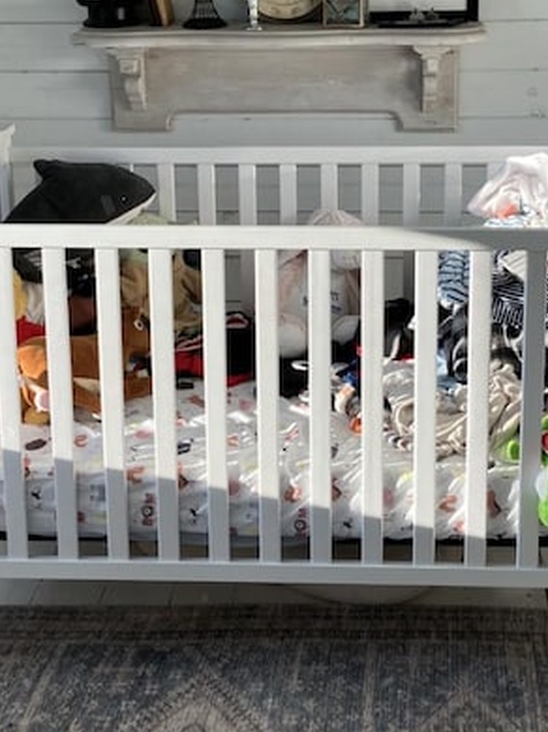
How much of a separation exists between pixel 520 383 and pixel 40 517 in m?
0.96

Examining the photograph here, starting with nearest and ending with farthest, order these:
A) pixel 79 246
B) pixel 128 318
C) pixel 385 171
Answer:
pixel 79 246 < pixel 128 318 < pixel 385 171

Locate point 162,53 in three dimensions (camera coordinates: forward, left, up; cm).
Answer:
(331, 28, 77)

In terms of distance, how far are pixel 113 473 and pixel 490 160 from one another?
4.10 feet

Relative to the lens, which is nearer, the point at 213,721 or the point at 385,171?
the point at 213,721

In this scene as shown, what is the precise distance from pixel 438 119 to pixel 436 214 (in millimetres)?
274

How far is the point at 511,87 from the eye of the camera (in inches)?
130

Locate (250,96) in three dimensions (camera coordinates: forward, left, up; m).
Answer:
(3.36, 0.06, 0.67)

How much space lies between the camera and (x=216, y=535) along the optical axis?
104 inches

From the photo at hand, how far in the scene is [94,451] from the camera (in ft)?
8.82

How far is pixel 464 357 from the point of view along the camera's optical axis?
2.84 metres

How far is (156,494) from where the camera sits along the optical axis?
2.63 metres

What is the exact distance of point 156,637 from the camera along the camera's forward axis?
278 cm

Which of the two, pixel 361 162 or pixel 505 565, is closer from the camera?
pixel 505 565

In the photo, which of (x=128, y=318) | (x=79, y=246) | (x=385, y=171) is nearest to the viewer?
(x=79, y=246)

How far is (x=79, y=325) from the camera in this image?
2992 millimetres

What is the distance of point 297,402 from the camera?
9.39 ft

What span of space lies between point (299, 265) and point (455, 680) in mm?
966

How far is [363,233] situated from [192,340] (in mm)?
729

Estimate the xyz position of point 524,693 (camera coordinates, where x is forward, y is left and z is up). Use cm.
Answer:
(258, -46, -59)

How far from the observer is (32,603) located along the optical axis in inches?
115

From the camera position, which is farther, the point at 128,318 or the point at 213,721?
the point at 128,318

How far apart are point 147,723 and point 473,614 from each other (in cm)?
71
